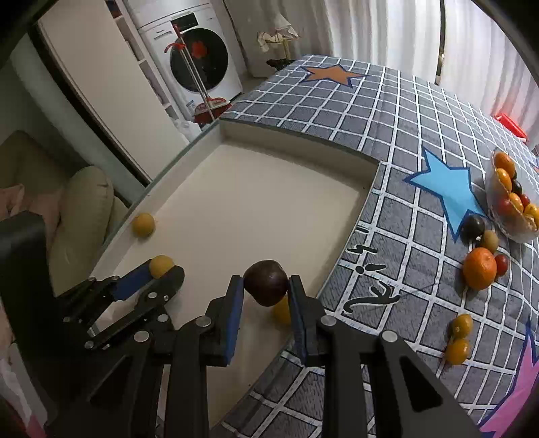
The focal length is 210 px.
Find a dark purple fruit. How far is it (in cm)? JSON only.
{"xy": [265, 282], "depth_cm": 11.7}
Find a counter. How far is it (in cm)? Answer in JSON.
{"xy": [387, 111], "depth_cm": 24.2}
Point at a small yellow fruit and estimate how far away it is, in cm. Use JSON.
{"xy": [282, 311], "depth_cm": 13.5}
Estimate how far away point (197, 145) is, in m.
0.237
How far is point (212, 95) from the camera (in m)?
1.203
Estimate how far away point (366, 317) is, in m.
0.136
